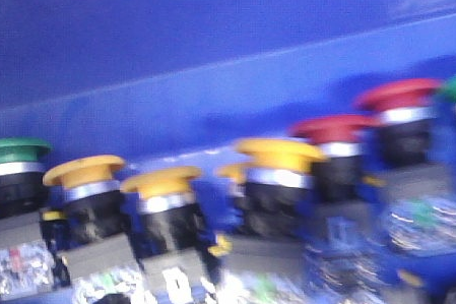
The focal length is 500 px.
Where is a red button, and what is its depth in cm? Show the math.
Location: (337, 128)
Endpoints: (289, 133), (372, 126)
Size in the image = √((372 - 289)² + (133 - 126)²) = 83 px
Physical size ≈ 3.8 cm
Depth = focal length × physical size / size in the image = 500 × 3.8 / 83 = 22.9 cm
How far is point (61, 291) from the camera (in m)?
0.261
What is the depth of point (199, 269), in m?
0.223
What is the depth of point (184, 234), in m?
0.226
